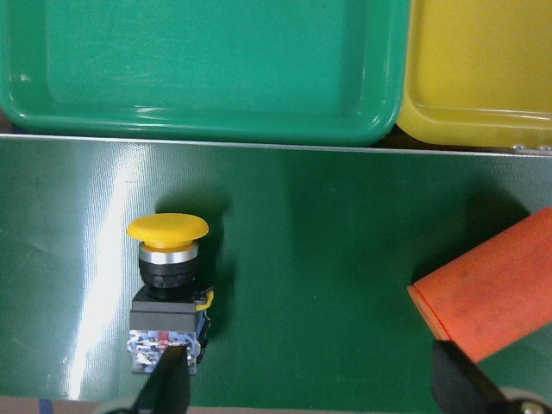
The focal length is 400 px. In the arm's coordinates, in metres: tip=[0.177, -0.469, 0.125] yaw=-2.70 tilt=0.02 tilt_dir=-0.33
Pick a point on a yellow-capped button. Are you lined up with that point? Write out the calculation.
Yellow-capped button: at (166, 230)
Going straight down, the gripper lands at: (301, 302)
Offset right in the picture ~ -0.064 m
Offset up in the picture ~ 0.045 m
Picture right, in the arm's axes = (cos(yaw), sin(yaw)) = (cos(-2.70), sin(-2.70)) = (-0.904, -0.427)
Picture up, in the arm's axes = (-sin(yaw), cos(yaw)) = (0.427, -0.904)
Move = offset right * picture right + offset up * picture up = -0.064 * (-0.904, -0.427) + 0.045 * (0.427, -0.904) = (0.077, -0.013) m
Goal = tip + move = (0.177, -0.469) + (0.077, -0.013) = (0.254, -0.482) m
Distance to move = sqrt(0.077**2 + (-0.013)**2) = 0.078 m
Lined up (within 0.02 m)? 0.078 >= 0.02, so no
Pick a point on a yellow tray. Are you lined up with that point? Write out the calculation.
Yellow tray: at (478, 81)
Going straight down, the gripper lands at: (301, 302)
Offset right in the picture ~ 0.121 m
Offset up in the picture ~ 0.127 m
Picture right, in the arm's axes = (cos(yaw), sin(yaw)) = (cos(-2.70), sin(-2.70)) = (-0.904, -0.427)
Picture up, in the arm's axes = (-sin(yaw), cos(yaw)) = (0.427, -0.904)
Move = offset right * picture right + offset up * picture up = 0.121 * (-0.904, -0.427) + 0.127 * (0.427, -0.904) = (-0.055, -0.166) m
Goal = tip + move = (0.177, -0.469) + (-0.055, -0.166) = (0.122, -0.635) m
Distance to move = sqrt((-0.055)**2 + (-0.166)**2) = 0.175 m
Lined up (within 0.02 m)? 0.175 >= 0.02, so no
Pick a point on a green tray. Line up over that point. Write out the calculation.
Green tray: at (254, 71)
Going straight down, the gripper lands at: (301, 302)
Offset right in the picture ~ -0.026 m
Offset up in the picture ~ 0.136 m
Picture right, in the arm's axes = (cos(yaw), sin(yaw)) = (cos(-2.70), sin(-2.70)) = (-0.904, -0.427)
Picture up, in the arm's axes = (-sin(yaw), cos(yaw)) = (0.427, -0.904)
Move = offset right * picture right + offset up * picture up = -0.026 * (-0.904, -0.427) + 0.136 * (0.427, -0.904) = (0.082, -0.112) m
Goal = tip + move = (0.177, -0.469) + (0.082, -0.112) = (0.259, -0.581) m
Distance to move = sqrt(0.082**2 + (-0.112)**2) = 0.139 m
Lined up before moving (within 0.02 m)? 0.139 >= 0.02, so no
